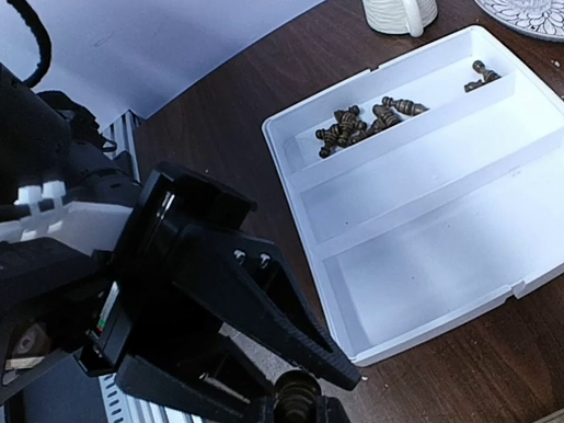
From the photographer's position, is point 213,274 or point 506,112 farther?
point 506,112

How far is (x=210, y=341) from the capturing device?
0.532 ft

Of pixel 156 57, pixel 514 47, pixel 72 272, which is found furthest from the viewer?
pixel 156 57

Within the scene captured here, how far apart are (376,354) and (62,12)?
617mm

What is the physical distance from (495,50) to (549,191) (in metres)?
0.162

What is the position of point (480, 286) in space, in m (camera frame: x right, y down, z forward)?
(0.159, 0.060, 0.265)

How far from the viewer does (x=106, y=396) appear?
0.364 meters

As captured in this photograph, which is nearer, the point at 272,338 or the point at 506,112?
the point at 272,338

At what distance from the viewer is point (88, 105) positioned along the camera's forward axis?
59.3cm

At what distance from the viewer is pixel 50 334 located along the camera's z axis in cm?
9.0

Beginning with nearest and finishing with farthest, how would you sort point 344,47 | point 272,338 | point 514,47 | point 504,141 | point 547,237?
point 272,338
point 547,237
point 504,141
point 514,47
point 344,47

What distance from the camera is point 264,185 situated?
0.412 meters

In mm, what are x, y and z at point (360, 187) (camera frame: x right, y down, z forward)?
(77, -23, 356)

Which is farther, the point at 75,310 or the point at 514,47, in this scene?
the point at 514,47

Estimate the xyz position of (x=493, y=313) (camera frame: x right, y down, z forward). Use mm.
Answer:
(167, 81, 254)

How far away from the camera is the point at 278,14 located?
60.4 cm

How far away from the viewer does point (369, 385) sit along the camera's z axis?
27.0 cm

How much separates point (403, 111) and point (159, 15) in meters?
0.424

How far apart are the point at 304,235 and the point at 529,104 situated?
262mm

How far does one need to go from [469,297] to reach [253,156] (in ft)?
0.940

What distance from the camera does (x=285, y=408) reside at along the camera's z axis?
0.276 ft

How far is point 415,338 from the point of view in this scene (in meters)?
0.241
